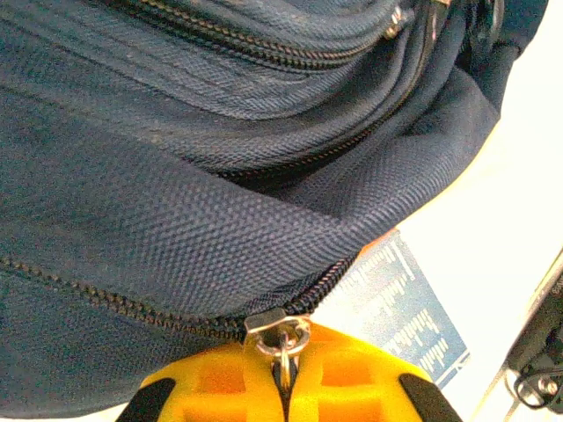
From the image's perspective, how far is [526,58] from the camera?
0.321m

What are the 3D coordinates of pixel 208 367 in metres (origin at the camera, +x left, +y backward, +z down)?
(0.015, -0.069, 0.032)

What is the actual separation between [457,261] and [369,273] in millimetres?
85

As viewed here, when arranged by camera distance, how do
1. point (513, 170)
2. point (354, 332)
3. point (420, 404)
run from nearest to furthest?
1. point (420, 404)
2. point (354, 332)
3. point (513, 170)

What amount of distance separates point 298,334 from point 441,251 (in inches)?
9.06

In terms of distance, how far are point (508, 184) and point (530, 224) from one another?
0.043 m

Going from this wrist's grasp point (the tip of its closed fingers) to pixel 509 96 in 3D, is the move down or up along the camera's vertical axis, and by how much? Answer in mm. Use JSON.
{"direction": "up", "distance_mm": 138}

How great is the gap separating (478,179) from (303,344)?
0.898ft

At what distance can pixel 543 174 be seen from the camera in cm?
31.3

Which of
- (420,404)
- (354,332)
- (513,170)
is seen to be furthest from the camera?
(513,170)

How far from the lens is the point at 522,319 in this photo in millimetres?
294

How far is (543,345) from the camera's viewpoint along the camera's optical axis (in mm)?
296

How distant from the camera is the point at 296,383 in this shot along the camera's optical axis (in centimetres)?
6.3

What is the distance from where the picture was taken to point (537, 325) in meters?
0.297

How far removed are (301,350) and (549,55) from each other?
1.313ft

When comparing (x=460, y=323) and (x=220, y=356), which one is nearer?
(x=220, y=356)

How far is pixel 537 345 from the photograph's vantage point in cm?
29.4

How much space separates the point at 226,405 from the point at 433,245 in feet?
0.814

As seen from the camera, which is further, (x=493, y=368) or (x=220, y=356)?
(x=493, y=368)

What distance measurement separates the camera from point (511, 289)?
0.959 ft

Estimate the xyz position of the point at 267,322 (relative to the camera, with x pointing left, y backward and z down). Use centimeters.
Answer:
(0.3, -7.6, 2.5)

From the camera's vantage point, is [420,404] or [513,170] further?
[513,170]

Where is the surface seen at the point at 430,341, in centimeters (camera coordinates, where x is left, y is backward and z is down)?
(-11.3, -26.0, 9.9)

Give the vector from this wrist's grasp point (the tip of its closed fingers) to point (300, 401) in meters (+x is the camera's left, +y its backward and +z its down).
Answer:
(-0.001, 0.036, -0.003)

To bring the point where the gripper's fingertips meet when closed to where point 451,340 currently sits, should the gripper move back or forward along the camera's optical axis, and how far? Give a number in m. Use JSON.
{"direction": "forward", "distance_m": 0.173}

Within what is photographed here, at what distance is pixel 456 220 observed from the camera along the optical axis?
11.02 inches

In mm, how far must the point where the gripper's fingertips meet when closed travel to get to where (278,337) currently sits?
15
